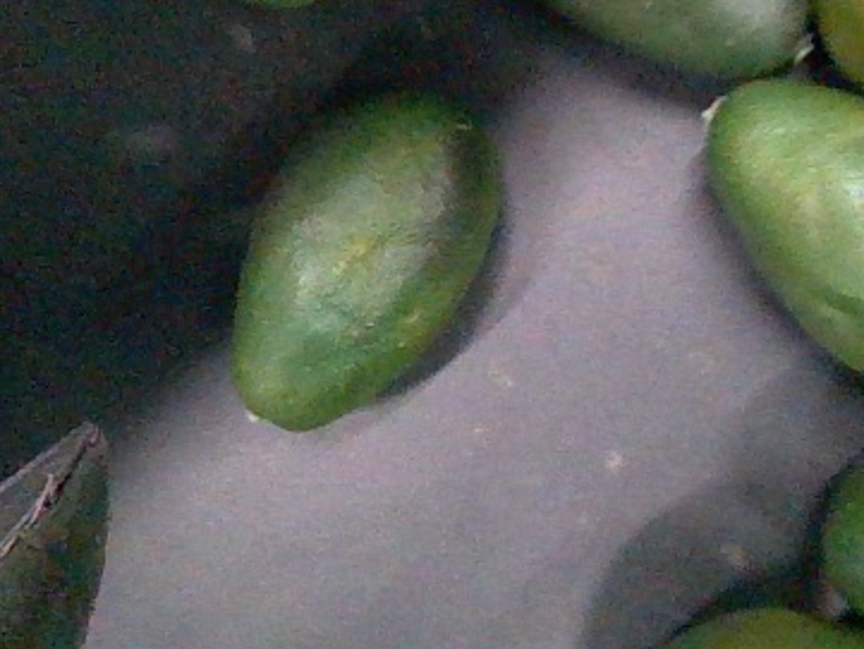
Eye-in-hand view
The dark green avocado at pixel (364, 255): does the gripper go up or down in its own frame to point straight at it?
Down
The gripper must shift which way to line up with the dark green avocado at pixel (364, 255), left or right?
Left
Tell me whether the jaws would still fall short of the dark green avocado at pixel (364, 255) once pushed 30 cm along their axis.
No
